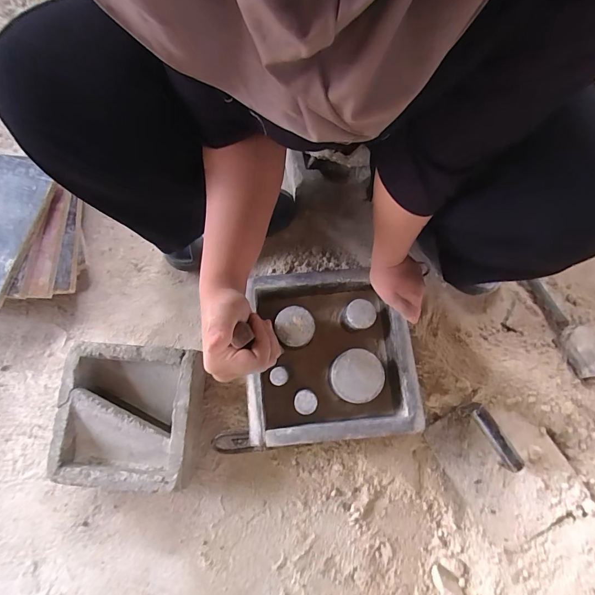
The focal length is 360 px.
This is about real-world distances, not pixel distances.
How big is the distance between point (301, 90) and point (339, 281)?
13.32 inches

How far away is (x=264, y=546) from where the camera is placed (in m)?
0.560

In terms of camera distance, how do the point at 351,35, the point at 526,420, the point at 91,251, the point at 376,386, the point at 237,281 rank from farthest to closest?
the point at 91,251
the point at 526,420
the point at 376,386
the point at 237,281
the point at 351,35

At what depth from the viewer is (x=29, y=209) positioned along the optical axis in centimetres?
59.1

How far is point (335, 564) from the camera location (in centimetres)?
55.4

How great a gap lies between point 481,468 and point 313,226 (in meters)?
0.499

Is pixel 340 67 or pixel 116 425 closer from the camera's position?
pixel 340 67

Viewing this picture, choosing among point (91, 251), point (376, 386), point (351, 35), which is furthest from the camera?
point (91, 251)

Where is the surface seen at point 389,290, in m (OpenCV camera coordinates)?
(0.131, -0.010, 0.504)

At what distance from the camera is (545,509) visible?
53.8cm

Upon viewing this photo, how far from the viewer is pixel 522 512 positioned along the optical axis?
0.542 meters

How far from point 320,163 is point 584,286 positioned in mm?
544

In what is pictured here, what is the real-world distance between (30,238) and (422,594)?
840 mm

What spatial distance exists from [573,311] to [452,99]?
59.8 centimetres

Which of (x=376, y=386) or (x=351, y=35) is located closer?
(x=351, y=35)

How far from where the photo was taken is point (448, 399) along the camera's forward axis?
0.577m

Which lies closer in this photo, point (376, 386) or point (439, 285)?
point (376, 386)

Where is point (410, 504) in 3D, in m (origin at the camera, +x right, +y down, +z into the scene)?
(0.181, 0.329, 0.569)

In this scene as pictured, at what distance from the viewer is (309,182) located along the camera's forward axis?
24.67 inches

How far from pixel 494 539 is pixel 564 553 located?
9.1cm

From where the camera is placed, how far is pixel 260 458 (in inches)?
22.92

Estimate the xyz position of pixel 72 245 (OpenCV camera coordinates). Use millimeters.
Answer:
(-398, -91, 631)

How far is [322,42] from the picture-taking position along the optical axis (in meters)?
0.183
